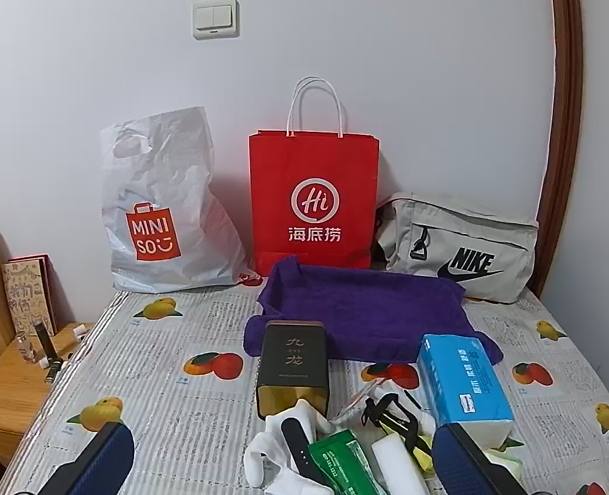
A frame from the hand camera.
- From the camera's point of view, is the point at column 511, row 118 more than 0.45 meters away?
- yes
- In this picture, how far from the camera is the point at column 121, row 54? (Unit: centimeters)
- 60.6 centimeters
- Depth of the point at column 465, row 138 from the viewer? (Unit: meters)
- 0.732 meters
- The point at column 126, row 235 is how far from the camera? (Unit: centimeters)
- 56.6 centimeters
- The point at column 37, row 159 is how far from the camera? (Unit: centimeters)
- 66.0 centimeters
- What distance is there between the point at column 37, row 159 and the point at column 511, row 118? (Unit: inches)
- 43.7 inches
